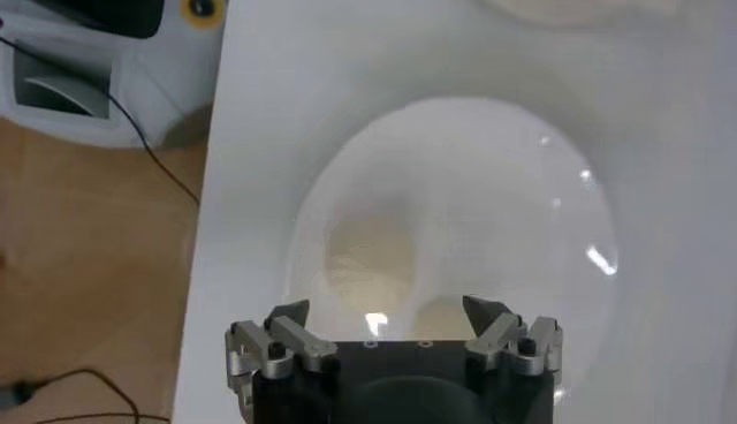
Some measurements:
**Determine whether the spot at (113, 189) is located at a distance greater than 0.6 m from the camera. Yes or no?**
yes

